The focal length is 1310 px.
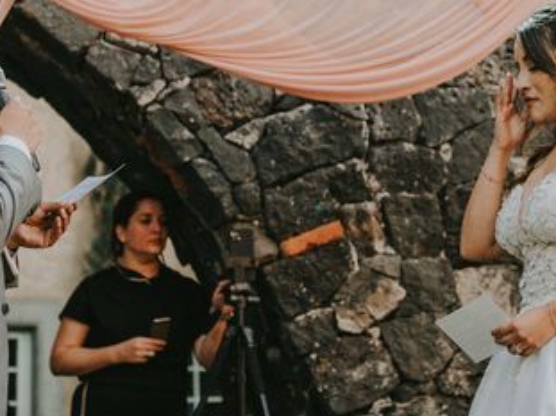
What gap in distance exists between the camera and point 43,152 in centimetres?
816

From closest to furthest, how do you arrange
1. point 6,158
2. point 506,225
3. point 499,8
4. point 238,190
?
1. point 6,158
2. point 506,225
3. point 499,8
4. point 238,190

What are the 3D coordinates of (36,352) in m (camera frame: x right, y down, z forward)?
(-1.49, 0.89, 8.16)

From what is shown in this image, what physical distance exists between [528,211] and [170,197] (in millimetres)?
2107

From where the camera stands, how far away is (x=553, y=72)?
10.5 ft

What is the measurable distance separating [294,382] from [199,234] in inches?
26.6

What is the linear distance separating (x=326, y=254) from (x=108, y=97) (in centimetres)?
95

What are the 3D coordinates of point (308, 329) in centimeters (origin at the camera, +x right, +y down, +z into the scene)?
(10, 42, 458)

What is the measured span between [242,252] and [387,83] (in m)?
0.72

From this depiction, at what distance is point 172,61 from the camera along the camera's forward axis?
4590 mm

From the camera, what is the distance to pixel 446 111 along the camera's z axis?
190 inches

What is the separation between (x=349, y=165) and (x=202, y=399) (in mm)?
1087

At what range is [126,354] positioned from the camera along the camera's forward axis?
4.18 metres

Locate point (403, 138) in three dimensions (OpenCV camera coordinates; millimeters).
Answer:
(455, -254, 4780)

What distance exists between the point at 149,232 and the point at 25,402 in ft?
13.1

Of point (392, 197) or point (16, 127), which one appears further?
point (392, 197)

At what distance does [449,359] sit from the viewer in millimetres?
4685

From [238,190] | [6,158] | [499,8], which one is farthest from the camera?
[238,190]

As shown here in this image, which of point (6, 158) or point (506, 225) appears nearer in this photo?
point (6, 158)

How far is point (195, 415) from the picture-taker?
3994mm

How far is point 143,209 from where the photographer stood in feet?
14.8

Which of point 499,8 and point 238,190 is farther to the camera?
point 238,190

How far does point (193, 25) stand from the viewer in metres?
3.73
